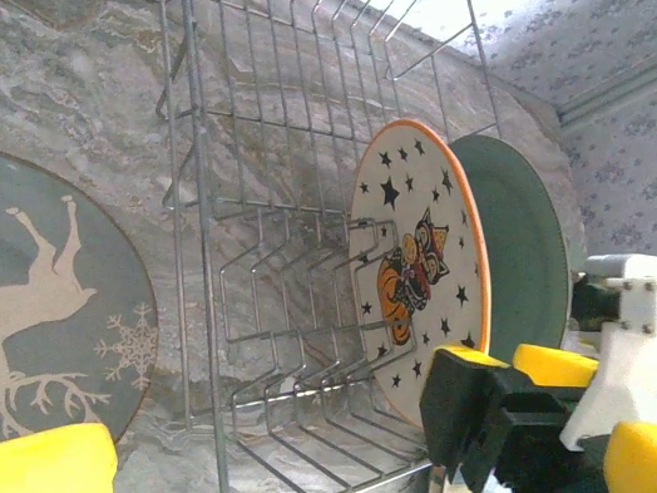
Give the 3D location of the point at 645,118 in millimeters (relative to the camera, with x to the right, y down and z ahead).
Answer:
(531, -215, 801)

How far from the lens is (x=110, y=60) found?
387mm

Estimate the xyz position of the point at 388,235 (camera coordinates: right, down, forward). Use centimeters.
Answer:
(4.9, -0.9, 40.0)

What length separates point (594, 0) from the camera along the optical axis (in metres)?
0.640

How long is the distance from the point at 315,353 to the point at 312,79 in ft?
0.912

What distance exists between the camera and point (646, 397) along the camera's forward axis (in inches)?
6.79

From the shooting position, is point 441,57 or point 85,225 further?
point 441,57

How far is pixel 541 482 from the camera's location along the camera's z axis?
19.3cm

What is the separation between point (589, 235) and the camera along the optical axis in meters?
0.861

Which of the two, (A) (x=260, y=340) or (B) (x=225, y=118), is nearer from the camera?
(A) (x=260, y=340)

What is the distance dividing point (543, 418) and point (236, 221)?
0.290 m

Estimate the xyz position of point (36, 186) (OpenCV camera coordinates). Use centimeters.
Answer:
(-18.0, -3.7, 31.3)

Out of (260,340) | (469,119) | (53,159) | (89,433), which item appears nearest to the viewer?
(89,433)

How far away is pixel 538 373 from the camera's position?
27.2 centimetres

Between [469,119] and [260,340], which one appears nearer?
[260,340]

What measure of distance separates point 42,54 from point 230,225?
17.6cm

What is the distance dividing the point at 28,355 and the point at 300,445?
0.203 metres

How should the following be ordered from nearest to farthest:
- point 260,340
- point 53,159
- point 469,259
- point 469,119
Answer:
1. point 469,259
2. point 53,159
3. point 260,340
4. point 469,119

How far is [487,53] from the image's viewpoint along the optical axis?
28.52 inches

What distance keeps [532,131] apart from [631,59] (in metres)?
0.202

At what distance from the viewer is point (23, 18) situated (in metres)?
0.358

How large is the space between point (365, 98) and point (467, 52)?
254mm

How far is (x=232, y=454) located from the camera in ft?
1.159
